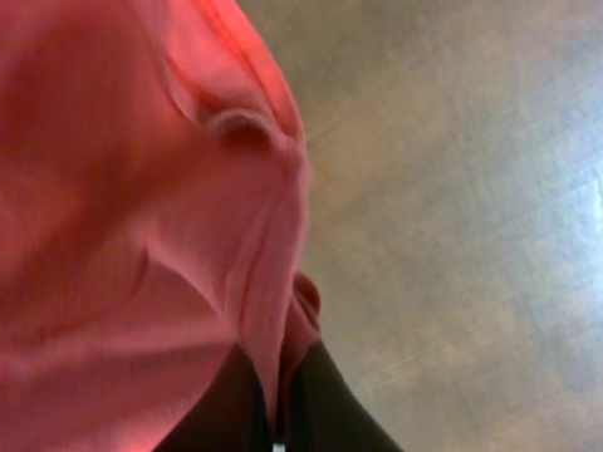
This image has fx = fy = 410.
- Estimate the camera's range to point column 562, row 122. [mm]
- 149 millimeters
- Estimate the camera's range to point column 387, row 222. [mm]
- 172 millimeters
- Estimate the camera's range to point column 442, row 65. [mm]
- 152 millimeters
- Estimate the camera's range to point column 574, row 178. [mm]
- 153 millimeters
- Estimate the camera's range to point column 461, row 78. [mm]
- 152 millimeters
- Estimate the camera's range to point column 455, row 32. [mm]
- 148 millimeters
